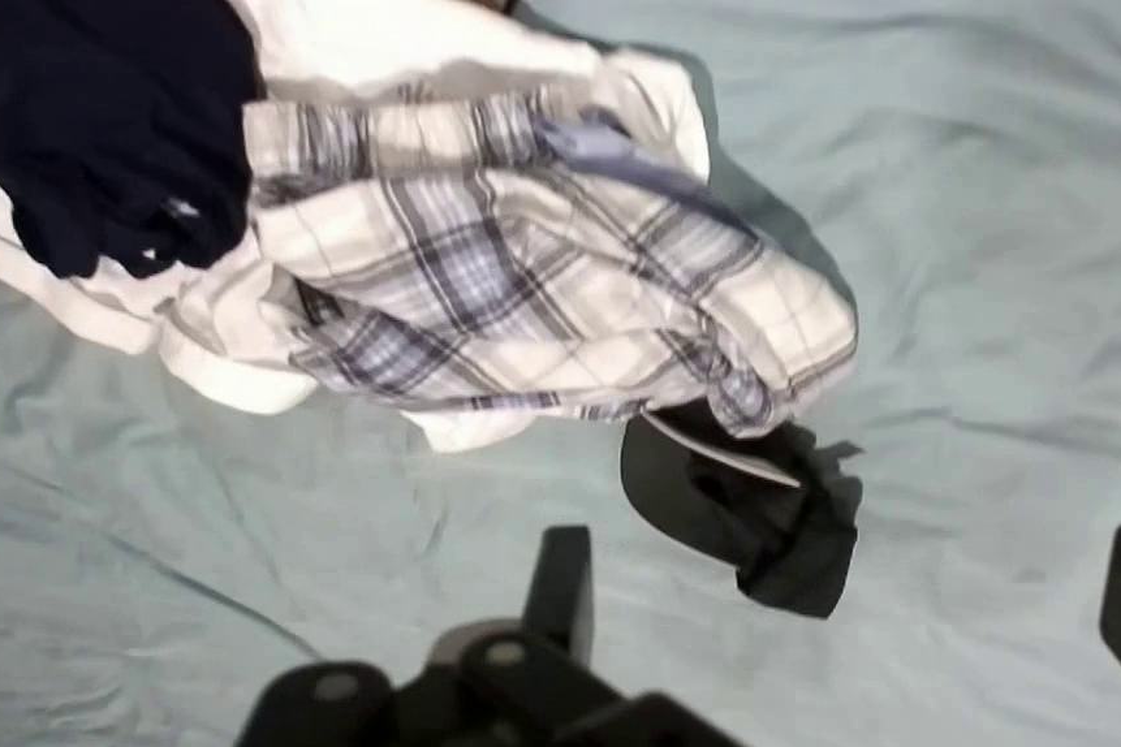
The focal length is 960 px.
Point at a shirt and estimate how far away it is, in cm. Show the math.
Pixel: (517, 288)
Endpoints: (255, 228), (811, 271)
Span in pixels = sqrt((811 - 255)^2 + (271 - 228)^2) = 558 px
Actual span ≈ 32.2 cm
Depth = focal length * actual span / span in pixels = 960 * 32.2 / 558 = 55.4 cm
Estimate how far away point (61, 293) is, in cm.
69.1
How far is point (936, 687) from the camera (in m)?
0.891
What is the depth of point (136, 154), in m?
0.528
